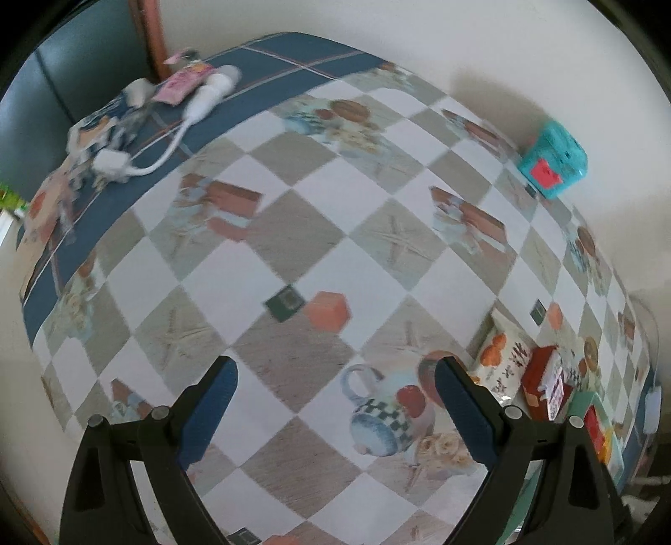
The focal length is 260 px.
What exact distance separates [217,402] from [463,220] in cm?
24.5

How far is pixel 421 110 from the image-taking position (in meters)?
0.272

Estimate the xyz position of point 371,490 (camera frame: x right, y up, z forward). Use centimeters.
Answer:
(2.8, -15.1, 14.8)

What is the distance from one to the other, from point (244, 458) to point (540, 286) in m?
0.318

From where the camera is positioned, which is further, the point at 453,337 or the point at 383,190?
the point at 383,190

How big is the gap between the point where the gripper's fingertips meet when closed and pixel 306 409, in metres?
0.062

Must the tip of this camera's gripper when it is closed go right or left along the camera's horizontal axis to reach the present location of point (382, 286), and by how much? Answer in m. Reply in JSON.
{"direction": "right", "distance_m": 0.037}

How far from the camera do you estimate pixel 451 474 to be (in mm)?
154

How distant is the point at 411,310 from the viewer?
191mm

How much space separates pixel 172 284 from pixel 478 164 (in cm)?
34.7

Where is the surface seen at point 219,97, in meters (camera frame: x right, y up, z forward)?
(-0.143, 0.239, 0.232)

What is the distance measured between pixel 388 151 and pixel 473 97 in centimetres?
23.5

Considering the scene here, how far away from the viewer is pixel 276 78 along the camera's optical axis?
0.270 m

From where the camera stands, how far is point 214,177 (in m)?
0.210

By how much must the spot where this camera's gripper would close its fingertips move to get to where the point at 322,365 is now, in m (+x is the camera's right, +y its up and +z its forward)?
(-0.008, -0.019, 0.043)

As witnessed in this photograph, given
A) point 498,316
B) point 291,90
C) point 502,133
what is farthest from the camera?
point 502,133

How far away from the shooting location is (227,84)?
230 millimetres

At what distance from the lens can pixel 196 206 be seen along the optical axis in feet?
0.653

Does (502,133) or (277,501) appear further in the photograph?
(502,133)

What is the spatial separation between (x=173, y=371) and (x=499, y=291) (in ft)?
0.929

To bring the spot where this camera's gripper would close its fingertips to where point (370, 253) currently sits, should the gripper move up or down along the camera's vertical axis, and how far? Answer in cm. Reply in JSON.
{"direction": "up", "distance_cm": 6.3}

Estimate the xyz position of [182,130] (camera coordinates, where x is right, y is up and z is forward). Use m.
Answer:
(-0.175, 0.182, 0.217)

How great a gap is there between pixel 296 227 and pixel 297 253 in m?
0.022

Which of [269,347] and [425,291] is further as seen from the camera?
[425,291]

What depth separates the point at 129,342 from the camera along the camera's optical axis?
0.522ft

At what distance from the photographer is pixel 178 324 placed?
0.170 metres

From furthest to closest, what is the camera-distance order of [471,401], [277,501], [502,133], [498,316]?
[502,133] > [498,316] > [277,501] > [471,401]
